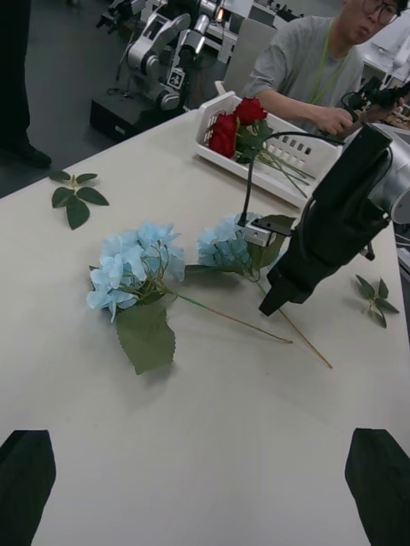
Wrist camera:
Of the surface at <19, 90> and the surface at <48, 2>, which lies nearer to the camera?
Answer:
the surface at <19, 90>
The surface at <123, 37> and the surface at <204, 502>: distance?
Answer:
about 5.12 m
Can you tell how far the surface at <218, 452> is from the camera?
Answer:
about 0.36 m
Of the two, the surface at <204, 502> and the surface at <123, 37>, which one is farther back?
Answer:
the surface at <123, 37>
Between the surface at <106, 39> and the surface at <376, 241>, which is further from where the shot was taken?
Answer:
the surface at <106, 39>
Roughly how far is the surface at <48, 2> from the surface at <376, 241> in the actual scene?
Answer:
about 5.20 m
